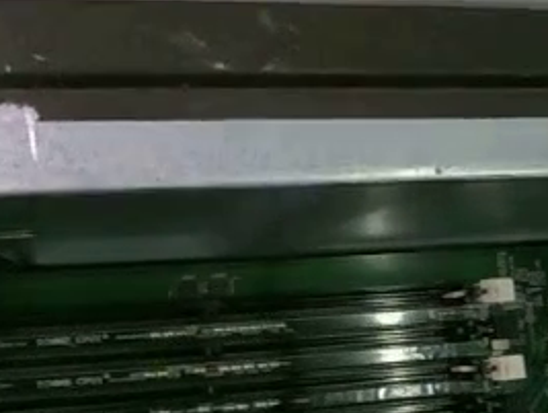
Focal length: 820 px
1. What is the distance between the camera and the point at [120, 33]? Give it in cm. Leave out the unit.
7.6
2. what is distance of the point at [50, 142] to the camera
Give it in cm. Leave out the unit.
7.4
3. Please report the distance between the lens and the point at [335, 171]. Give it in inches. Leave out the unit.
3.1
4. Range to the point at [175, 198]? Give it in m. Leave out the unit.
0.082
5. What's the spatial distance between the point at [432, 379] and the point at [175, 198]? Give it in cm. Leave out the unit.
16.6
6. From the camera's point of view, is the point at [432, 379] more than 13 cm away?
Yes
